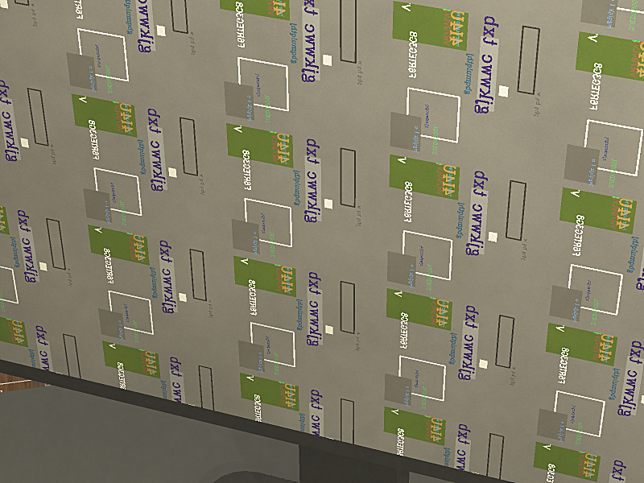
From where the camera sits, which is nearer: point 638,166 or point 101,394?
point 638,166

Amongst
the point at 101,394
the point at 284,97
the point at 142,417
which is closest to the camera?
the point at 284,97

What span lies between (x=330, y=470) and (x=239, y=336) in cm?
10.3

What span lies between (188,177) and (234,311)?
0.266ft

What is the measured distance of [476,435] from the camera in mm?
805

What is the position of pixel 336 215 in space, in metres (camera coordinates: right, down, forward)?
(0.007, -0.012, 0.749)

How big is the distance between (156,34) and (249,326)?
0.167 metres

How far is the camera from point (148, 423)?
3.484ft

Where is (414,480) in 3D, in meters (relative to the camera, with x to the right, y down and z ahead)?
(0.058, 0.150, 1.021)

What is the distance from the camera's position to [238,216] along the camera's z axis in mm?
769

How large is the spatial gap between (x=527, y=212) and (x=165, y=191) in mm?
177

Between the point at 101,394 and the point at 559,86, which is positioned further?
the point at 101,394

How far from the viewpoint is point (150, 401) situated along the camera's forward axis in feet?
2.859

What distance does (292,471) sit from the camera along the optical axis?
102.8 centimetres

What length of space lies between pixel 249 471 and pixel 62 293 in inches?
8.94

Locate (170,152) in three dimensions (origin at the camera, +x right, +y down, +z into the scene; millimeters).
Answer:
(-71, -42, 759)

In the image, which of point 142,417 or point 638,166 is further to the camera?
point 142,417

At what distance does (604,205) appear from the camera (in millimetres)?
696

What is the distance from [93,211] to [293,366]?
0.127 metres

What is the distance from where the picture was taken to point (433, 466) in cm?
83.0

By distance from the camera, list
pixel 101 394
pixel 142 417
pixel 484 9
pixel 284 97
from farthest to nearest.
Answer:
pixel 142 417 → pixel 101 394 → pixel 284 97 → pixel 484 9

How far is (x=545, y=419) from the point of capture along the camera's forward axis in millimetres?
783

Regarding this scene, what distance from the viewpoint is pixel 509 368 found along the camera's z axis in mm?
771
